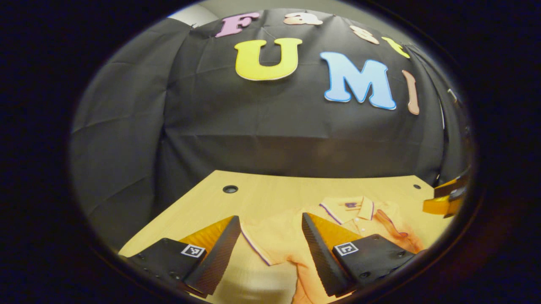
Input: Tell me the distance from the viewpoint to the spot at [269, 254].
Output: I'd estimate 206 mm.
Input: The spot at [165, 127] — depth?
Output: 672 mm.
Input: How far into the scene is the spot at [182, 177], counting from the camera?
Output: The camera is 739 mm from the spot at [182, 177].
Input: Let me know the depth of the spot at [303, 179].
Output: Depth: 564 mm.
Input: Find the depth of the spot at [257, 157].
Output: Its depth is about 629 mm.
Input: 800 mm: is the spot at [333, 172] farther than that from the camera? Write 1 for yes and 0 for no.
Output: 0
Input: The spot at [336, 179] is how far from the camera?
Output: About 552 mm from the camera.
